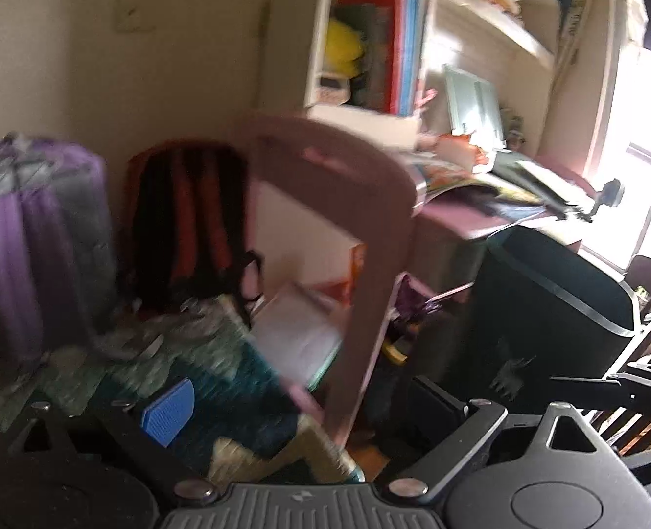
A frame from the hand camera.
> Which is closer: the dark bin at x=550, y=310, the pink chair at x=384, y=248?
dark bin
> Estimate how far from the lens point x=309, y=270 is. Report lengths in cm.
109.7
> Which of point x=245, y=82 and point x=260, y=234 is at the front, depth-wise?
point x=245, y=82
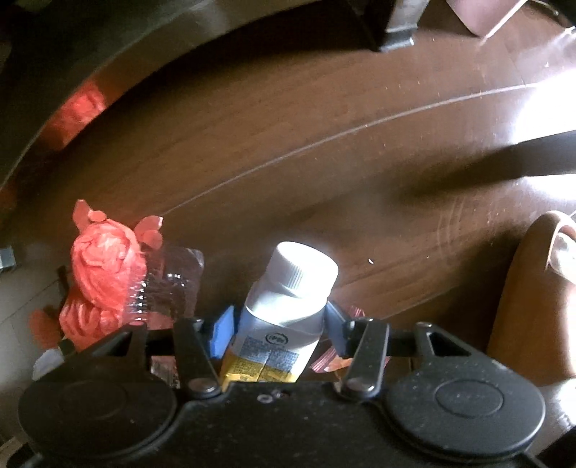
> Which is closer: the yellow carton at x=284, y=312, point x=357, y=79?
yellow carton at x=284, y=312
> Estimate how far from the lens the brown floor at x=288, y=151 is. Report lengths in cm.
18.8
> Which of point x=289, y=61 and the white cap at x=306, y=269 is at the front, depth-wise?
white cap at x=306, y=269
